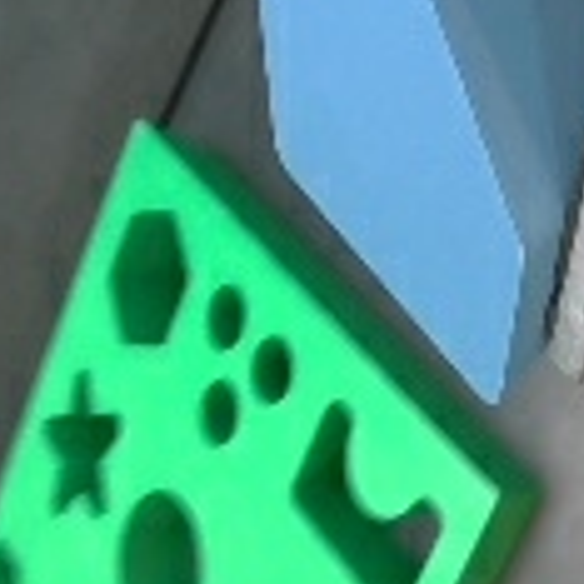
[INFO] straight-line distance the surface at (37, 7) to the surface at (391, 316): 22.5 centimeters
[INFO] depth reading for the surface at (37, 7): 42.9 centimeters
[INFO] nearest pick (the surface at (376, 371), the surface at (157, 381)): The surface at (376, 371)
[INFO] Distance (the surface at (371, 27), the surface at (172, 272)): 31.2 centimeters
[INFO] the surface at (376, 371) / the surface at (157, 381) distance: 11.8 centimeters
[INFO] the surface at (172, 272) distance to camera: 42.8 centimeters
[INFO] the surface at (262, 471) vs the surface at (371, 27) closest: The surface at (371, 27)
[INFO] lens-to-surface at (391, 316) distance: 35.9 centimeters
